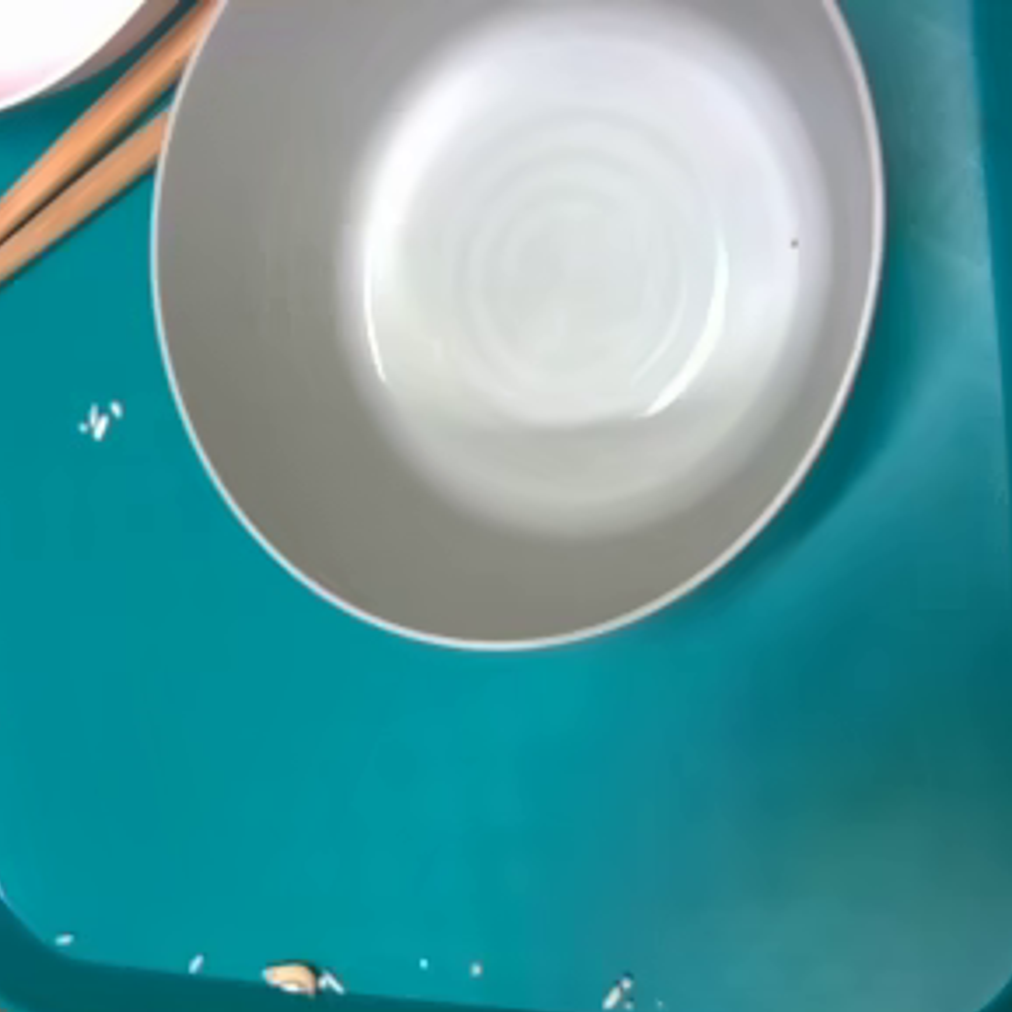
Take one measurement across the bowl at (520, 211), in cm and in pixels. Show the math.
Actual span ≈ 12.4 cm
Opposite edges: (159, 323), (866, 323)
Span in pixels = 866 − 159 = 707 px
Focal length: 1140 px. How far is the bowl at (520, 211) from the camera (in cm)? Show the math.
Distance from the camera = focal length × actual span ÷ span in pixels = 1140 × 12.4 ÷ 707 = 20.0 cm
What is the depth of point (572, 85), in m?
0.203
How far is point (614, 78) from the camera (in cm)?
20.0
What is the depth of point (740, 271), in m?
0.197
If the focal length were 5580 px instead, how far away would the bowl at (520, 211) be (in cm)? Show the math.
Distance from the camera = focal length × actual span ÷ span in pixels = 5580 × 12.4 ÷ 707 = 97.9 cm
